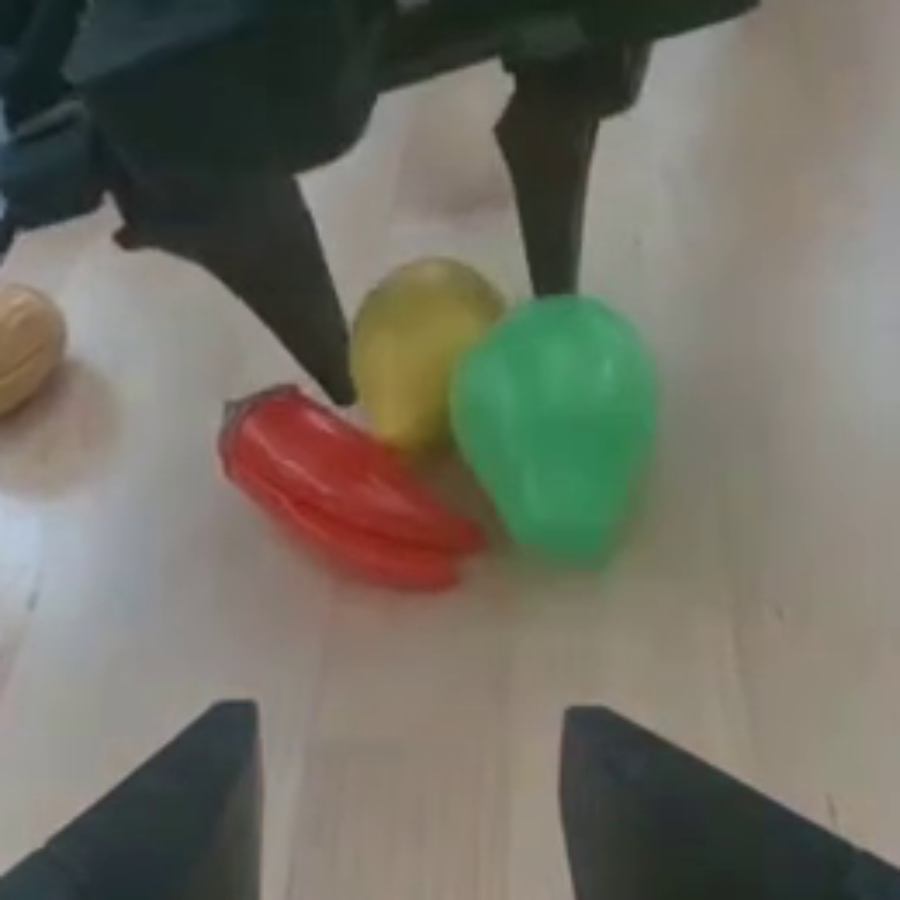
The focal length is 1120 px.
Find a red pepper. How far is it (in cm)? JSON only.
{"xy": [295, 448], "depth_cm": 29.1}
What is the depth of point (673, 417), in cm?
28.6
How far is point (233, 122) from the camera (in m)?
0.21
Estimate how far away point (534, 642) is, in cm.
25.6
